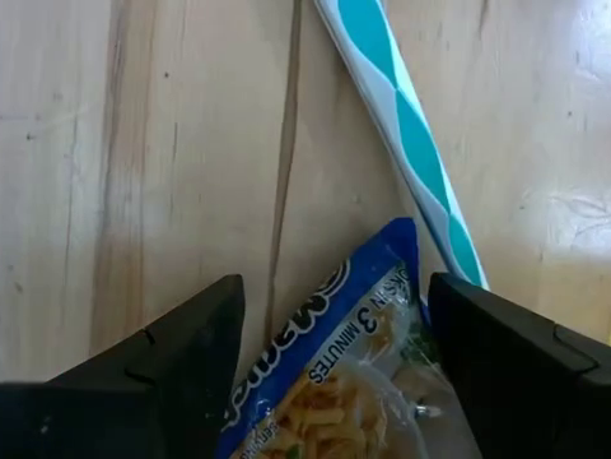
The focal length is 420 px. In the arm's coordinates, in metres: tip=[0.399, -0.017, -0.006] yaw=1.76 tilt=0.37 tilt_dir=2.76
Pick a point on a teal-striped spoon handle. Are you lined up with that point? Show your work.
Teal-striped spoon handle: at (402, 140)
Going straight down, the gripper lands at: (345, 296)
Offset right in the picture ≈ 0.012 m
Offset up in the picture ≈ 0.040 m
Picture right, in the arm's axes = (cos(yaw), sin(yaw)) = (cos(1.76), sin(1.76)) = (-0.188, 0.982)
Picture up, in the arm's axes = (-sin(yaw), cos(yaw)) = (-0.982, -0.188)
Move = offset right × picture right + offset up × picture up = 0.012 × (-0.188, 0.982) + 0.040 × (-0.982, -0.188) = (-0.042, 0.004) m
Goal = tip + move = (0.399, -0.017) + (-0.042, 0.004) = (0.357, -0.013) m
Length of the move = √((-0.042)² + 0.004²) = 0.042 m
Lined up (within 0.02 m)? 0.042 ≥ 0.02, so no
